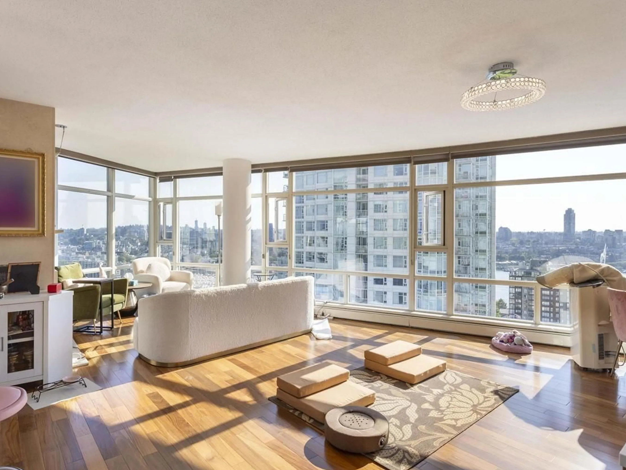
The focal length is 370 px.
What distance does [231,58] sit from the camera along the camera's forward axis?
2.59m

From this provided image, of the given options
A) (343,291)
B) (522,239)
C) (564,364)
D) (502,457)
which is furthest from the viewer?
(343,291)

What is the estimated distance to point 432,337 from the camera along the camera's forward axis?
517 centimetres

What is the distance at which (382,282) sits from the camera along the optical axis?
6.18 m

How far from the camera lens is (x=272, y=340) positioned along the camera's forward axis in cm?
479

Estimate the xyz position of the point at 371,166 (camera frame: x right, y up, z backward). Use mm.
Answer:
(969, 1148, -6187)

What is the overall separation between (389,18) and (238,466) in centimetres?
278

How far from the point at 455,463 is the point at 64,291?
3674 mm

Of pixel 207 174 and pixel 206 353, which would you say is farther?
pixel 207 174

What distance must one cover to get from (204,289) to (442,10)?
331cm

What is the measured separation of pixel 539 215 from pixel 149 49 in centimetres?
498

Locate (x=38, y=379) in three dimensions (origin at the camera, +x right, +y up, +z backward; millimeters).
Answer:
(-2464, -1296, -3226)

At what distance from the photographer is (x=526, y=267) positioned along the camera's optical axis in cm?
515

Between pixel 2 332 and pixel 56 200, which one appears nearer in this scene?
pixel 2 332

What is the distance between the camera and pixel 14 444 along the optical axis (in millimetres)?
2386

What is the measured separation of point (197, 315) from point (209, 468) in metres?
1.94

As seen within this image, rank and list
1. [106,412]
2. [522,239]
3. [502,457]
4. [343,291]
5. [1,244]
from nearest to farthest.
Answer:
[502,457]
[106,412]
[1,244]
[522,239]
[343,291]

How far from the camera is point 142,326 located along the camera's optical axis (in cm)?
401

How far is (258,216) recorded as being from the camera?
7.17 metres

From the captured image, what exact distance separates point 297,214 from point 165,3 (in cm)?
500

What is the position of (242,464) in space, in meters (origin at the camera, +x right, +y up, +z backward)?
(-0.44, -1.41, -2.26)

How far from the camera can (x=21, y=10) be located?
1.97 meters

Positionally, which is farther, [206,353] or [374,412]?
[206,353]
